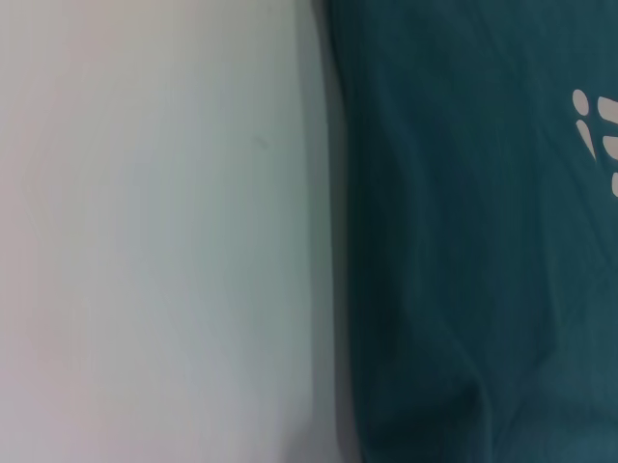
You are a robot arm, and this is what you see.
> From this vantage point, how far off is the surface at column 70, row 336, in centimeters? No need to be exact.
about 15 cm
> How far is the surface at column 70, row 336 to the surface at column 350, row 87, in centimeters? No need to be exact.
about 12 cm
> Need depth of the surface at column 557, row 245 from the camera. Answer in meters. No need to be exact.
about 0.25 m
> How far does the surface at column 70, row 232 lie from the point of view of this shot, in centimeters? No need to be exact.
about 16 cm
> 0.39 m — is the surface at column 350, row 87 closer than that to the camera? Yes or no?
yes
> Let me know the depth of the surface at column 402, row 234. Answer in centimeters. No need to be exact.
about 20 cm
